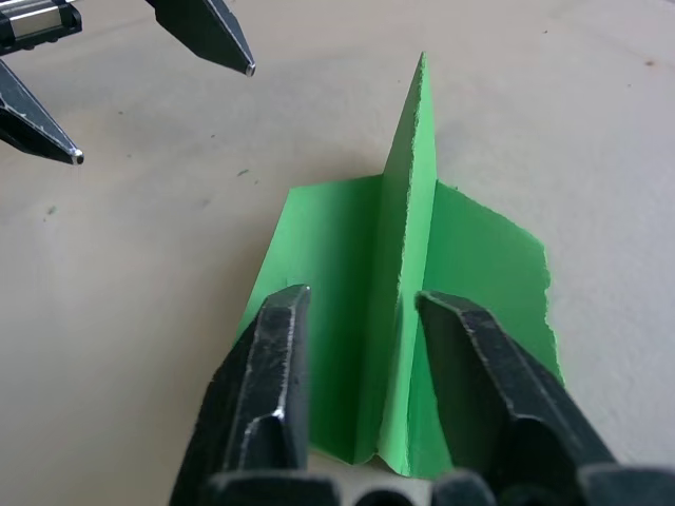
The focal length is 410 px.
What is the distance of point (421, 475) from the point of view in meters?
0.100

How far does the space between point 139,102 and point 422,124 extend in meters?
0.148

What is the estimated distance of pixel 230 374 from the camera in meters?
0.065

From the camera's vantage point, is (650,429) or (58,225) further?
(58,225)

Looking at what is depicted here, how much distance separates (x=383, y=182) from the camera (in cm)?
14.5

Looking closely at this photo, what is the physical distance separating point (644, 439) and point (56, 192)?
220mm

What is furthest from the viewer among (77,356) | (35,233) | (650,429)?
(35,233)

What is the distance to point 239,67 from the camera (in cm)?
15.8

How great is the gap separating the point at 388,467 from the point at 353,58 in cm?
18.6

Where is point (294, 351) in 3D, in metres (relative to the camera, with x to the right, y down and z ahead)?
(-0.007, 0.017, 0.070)

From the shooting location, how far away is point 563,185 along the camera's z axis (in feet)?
0.499

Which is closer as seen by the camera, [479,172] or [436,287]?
[436,287]

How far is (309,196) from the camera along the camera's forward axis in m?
0.138

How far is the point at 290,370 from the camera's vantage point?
0.066 m

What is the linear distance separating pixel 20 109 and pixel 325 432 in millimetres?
122

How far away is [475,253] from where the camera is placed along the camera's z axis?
132mm

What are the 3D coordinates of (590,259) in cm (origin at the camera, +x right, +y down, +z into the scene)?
(8.2, 0.3, 13.3)

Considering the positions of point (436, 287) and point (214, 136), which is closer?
point (436, 287)

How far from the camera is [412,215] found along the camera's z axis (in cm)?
11.9

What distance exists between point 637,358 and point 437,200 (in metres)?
0.075

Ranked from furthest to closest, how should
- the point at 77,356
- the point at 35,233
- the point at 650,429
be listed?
the point at 35,233, the point at 77,356, the point at 650,429

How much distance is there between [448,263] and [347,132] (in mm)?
81

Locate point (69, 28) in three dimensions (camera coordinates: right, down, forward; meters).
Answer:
(-0.094, -0.077, 0.143)
